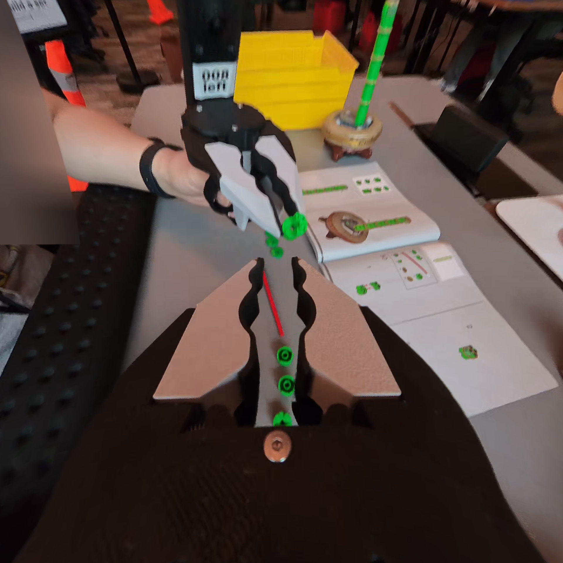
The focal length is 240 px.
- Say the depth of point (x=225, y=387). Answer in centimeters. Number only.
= 6.7
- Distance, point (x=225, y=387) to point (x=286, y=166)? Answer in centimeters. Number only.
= 18.4
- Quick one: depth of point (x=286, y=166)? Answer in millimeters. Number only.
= 199
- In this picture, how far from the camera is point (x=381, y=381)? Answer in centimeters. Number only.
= 6.7
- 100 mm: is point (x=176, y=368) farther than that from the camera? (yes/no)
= no
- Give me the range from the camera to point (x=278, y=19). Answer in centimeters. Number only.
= 347.9
